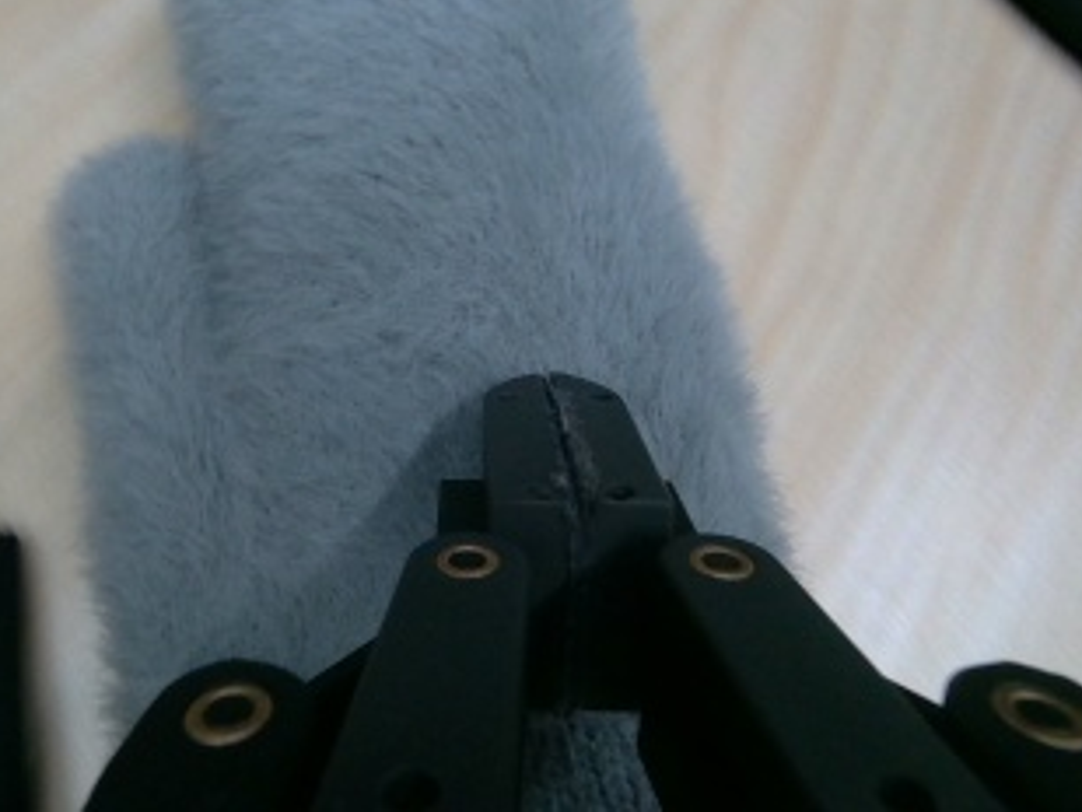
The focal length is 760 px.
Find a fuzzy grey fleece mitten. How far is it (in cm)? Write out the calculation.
Location: (404, 239)
Opposite edges: (77, 365), (689, 212)
Span in the image = √((689 - 77)² + (365 - 212)²) = 631 px
Real span ≈ 10.7 cm
Distance = focal length × real span / span in the image = 760 × 10.7 / 631 = 12.9 cm
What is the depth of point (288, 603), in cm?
9.6
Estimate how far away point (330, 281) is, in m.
0.12
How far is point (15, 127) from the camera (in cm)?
14.5
